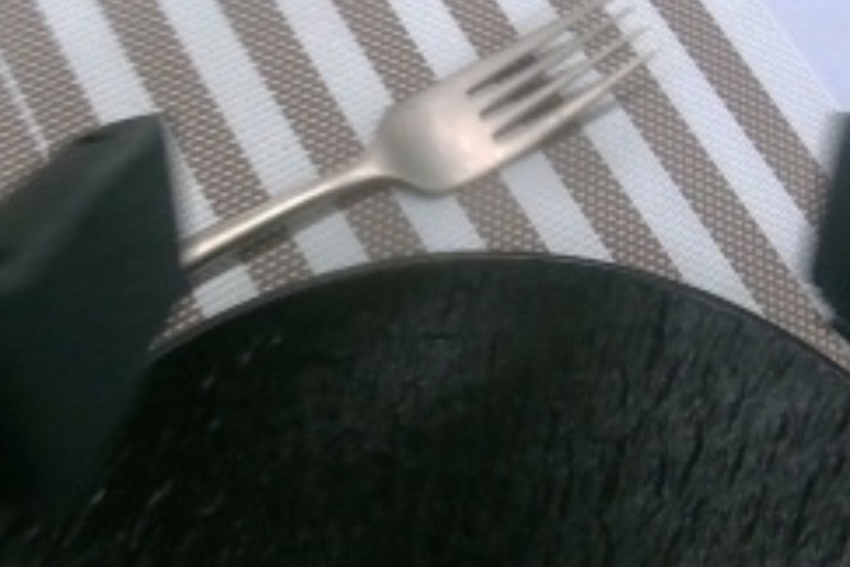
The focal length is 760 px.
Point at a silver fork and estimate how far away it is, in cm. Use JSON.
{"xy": [498, 106], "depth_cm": 17.0}
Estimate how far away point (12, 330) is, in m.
0.061
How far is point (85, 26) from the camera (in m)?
0.163
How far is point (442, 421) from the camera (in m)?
0.131
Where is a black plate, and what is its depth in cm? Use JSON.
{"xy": [484, 446], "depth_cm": 13.2}
